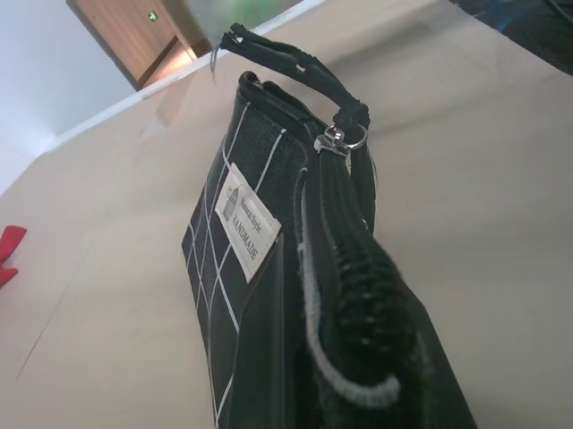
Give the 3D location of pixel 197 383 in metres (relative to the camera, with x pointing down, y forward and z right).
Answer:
(0.094, 0.187, -0.048)

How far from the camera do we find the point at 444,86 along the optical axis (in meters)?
0.270

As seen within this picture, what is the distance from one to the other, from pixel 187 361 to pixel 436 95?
0.828 ft

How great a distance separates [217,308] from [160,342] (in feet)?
0.249

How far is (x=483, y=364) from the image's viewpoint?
130 mm

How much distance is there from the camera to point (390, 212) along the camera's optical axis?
0.206 m

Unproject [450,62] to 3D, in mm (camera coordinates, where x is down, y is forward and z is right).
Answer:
(-123, 291, 136)

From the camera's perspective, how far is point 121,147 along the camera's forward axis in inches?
22.85

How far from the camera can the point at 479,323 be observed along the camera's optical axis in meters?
0.141

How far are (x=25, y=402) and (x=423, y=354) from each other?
0.298 meters

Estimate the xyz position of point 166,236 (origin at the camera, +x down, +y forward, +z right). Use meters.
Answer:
(0.023, 0.311, -0.107)

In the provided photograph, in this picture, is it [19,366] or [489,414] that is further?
[19,366]

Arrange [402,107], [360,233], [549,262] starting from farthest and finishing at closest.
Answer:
[402,107], [549,262], [360,233]

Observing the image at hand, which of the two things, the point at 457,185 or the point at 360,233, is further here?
the point at 457,185

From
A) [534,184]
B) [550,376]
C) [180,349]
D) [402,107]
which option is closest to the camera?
[550,376]

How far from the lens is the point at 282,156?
12.8 cm

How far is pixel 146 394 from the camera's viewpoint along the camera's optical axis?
0.198m

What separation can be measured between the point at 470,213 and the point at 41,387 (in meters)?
0.304

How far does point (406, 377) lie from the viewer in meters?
0.057

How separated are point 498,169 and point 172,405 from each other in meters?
0.216

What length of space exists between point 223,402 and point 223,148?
0.428 ft

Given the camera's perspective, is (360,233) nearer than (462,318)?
Yes

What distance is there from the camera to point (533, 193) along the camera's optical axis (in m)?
0.169
